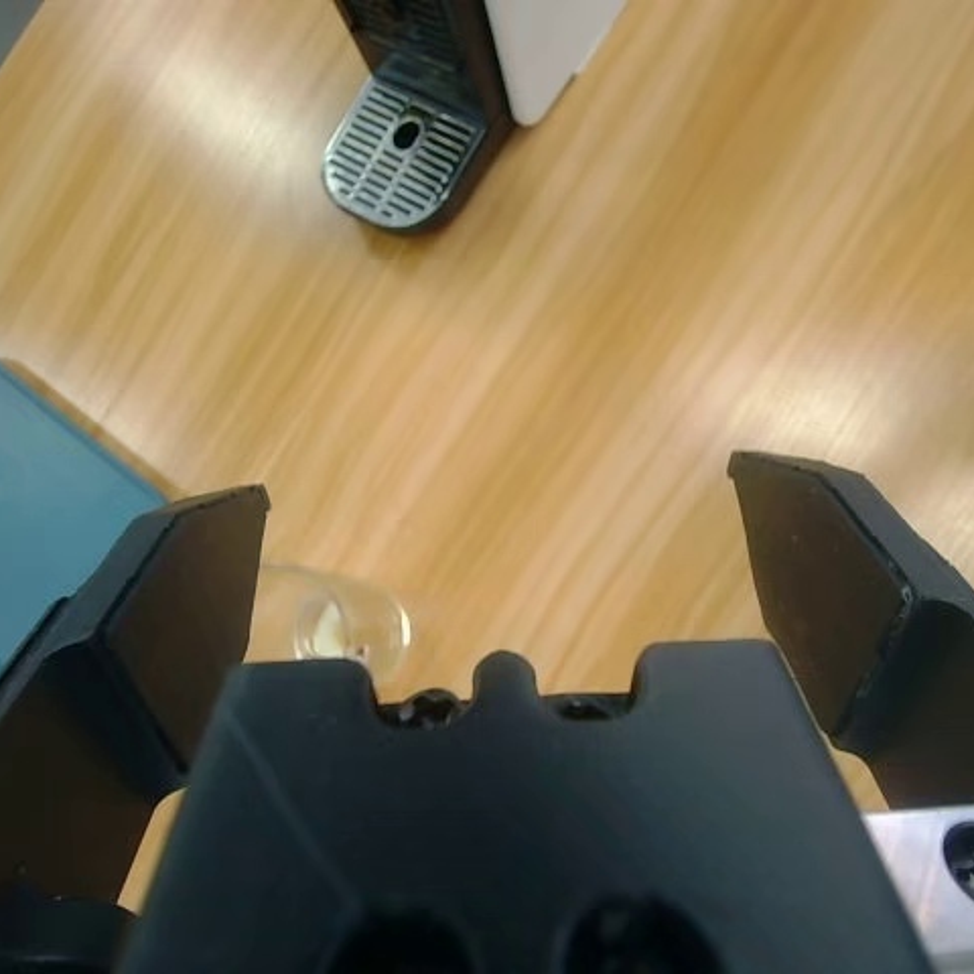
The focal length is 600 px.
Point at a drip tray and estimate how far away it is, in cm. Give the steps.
Location: (398, 157)
Opposite edges: (364, 217), (427, 101)
Size in the image = sqrt((427 - 364)**2 + (217 - 101)**2) = 132 px
True size ~ 7.2 cm
Depth = focal length * true size / size in the image = 600 * 7.2 / 132 = 32.7 cm
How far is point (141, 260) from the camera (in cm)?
39.1
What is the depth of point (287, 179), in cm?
37.5
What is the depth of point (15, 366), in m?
0.404
